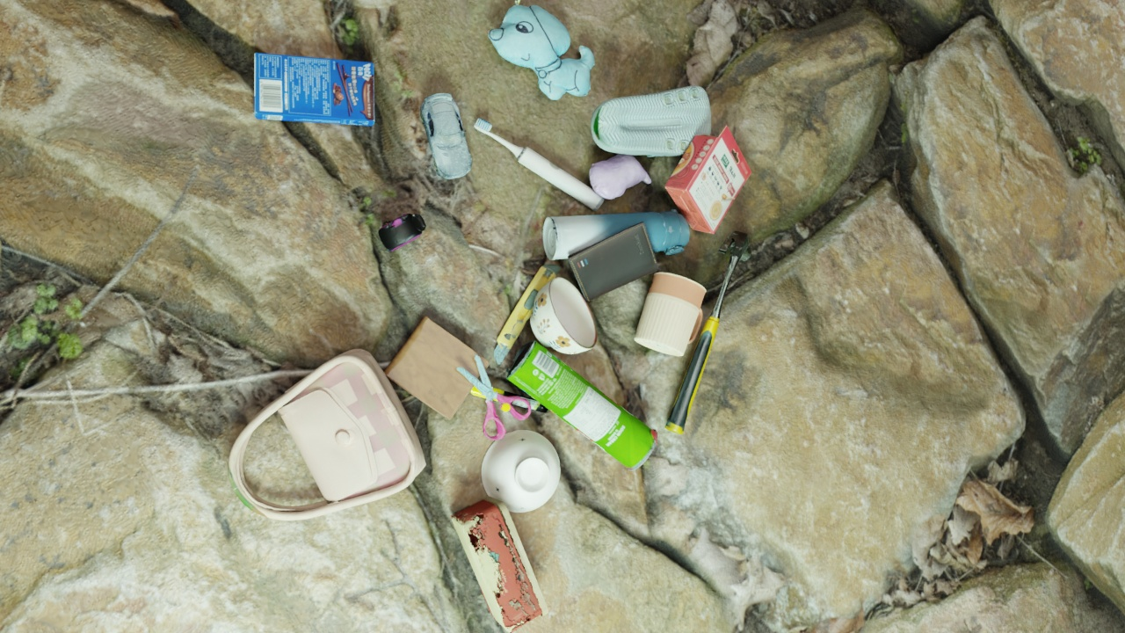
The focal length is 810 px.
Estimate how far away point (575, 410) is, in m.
1.13
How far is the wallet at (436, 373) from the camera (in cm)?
112.6
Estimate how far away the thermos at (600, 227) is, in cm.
120.5
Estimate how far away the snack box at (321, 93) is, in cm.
110.4
